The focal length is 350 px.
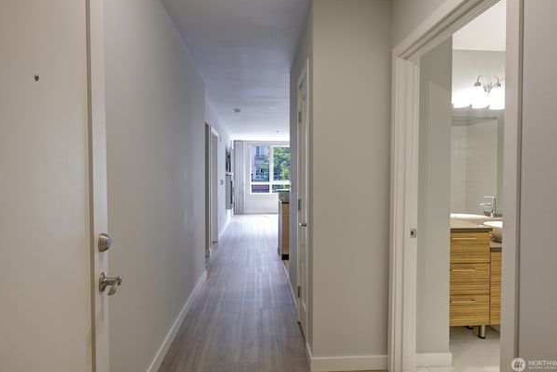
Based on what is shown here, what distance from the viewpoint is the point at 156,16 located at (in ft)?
7.22

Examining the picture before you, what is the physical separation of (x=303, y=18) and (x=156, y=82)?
3.77ft

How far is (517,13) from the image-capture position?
1.08 m

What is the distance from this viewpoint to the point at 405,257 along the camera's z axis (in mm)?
2137

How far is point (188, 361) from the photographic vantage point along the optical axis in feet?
7.83

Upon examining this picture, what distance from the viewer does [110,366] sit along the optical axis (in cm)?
154

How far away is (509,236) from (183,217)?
2.45 meters

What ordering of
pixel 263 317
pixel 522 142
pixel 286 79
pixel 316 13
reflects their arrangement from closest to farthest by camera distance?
pixel 522 142, pixel 316 13, pixel 263 317, pixel 286 79

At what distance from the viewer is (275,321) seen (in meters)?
3.05

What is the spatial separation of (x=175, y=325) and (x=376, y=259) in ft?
5.37

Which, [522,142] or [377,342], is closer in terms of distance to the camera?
[522,142]

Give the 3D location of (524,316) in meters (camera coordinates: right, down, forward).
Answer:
(0.76, 0.41, 1.07)

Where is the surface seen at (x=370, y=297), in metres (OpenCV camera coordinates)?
(0.60, 0.72, 2.26)

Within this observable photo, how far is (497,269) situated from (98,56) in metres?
2.88

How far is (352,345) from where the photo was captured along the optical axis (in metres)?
2.26

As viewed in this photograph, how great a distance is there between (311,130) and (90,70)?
144cm

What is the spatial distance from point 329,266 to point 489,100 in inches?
85.0

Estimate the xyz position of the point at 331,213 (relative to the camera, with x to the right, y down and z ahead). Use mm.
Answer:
(341, 175, 2226)

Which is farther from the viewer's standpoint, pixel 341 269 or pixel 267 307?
pixel 267 307

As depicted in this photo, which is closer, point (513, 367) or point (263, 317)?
point (513, 367)

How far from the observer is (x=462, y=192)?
10.7 ft

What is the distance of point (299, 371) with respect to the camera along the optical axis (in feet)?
7.38

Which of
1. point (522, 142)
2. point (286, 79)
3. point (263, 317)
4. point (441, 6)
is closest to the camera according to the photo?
point (522, 142)
